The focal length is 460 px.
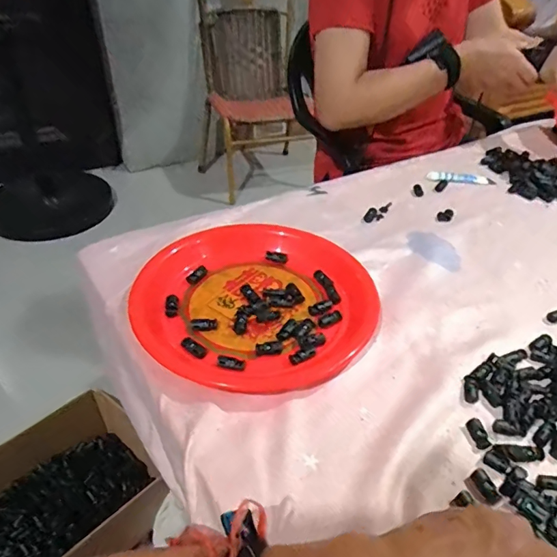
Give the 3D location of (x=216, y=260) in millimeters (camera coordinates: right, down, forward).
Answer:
(-75, -19, 565)

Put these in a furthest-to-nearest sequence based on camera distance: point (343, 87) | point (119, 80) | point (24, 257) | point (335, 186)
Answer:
point (119, 80) > point (24, 257) > point (343, 87) > point (335, 186)

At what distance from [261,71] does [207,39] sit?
0.195m

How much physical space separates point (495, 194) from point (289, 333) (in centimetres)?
44.9

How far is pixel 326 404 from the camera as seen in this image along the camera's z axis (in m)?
0.420

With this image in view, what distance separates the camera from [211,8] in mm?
1599

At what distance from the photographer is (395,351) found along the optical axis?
0.475 meters

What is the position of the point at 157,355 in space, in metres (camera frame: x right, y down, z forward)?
(-0.119, 0.078, 0.452)

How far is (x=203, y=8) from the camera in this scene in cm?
159.2

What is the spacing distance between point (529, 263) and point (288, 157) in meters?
1.370

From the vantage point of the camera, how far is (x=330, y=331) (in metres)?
0.488

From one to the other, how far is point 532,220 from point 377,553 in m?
0.586

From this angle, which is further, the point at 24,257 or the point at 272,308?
the point at 24,257

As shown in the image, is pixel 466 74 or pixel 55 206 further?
pixel 55 206

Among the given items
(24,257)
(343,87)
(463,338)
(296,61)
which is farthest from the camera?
(24,257)

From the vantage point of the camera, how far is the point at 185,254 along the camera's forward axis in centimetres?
55.7

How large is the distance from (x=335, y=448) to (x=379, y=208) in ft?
1.303

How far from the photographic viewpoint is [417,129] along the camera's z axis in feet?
3.048

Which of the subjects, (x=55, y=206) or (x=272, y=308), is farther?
(x=55, y=206)

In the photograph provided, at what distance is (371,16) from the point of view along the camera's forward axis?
0.811 metres

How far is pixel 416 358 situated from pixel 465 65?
1.891 feet

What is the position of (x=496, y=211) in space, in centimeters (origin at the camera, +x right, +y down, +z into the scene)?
(31.8, -9.3, 69.4)

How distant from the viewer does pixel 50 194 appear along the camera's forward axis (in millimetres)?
1576
